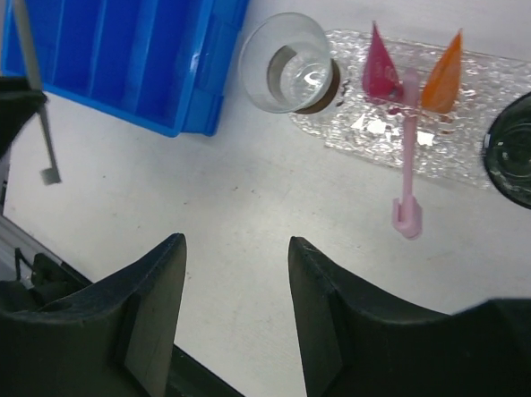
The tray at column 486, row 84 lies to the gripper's right.
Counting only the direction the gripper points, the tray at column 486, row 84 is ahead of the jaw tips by 0.21 meters.
